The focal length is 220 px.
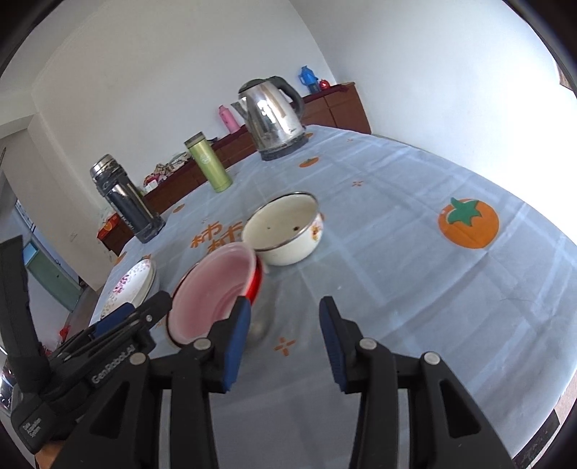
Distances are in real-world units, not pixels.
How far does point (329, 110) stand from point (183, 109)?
65.31 inches

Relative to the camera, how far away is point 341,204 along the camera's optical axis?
313 mm

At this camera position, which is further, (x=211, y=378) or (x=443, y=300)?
(x=443, y=300)

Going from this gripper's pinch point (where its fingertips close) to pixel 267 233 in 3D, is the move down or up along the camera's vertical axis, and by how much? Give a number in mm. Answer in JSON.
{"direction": "up", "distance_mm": 55}

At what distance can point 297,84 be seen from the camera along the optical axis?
6.984ft

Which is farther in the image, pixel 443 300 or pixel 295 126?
pixel 295 126

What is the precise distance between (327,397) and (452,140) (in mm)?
1854

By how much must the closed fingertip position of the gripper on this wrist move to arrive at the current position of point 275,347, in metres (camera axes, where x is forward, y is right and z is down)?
(0.068, -0.008, 0.060)

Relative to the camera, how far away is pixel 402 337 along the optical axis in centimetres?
15.0

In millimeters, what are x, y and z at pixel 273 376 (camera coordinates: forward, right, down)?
(175, -8, 117)

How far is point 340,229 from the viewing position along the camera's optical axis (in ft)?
0.902

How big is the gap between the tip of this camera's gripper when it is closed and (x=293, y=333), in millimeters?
85

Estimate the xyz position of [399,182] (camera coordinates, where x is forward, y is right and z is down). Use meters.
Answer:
(0.288, 0.175, -0.096)

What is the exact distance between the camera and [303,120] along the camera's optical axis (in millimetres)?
2050

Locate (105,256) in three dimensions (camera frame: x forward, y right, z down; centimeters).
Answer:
(273.9, -285.4, 15.8)

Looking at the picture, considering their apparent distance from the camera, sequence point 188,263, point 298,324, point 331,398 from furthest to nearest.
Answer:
point 188,263, point 298,324, point 331,398

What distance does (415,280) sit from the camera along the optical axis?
178 millimetres

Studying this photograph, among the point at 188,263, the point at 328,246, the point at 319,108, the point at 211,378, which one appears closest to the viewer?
the point at 211,378

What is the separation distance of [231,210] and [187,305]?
0.950 ft

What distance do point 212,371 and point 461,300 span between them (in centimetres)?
19.4

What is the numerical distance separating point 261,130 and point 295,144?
10.8 centimetres

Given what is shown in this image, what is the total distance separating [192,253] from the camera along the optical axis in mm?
419

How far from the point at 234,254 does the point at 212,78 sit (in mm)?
2650

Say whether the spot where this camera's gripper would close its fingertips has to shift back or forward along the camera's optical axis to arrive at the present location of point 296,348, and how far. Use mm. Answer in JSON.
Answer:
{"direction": "forward", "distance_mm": 58}

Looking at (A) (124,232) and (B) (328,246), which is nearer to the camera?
(B) (328,246)

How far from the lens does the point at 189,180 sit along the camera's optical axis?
85.27 inches

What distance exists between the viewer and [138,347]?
101 millimetres
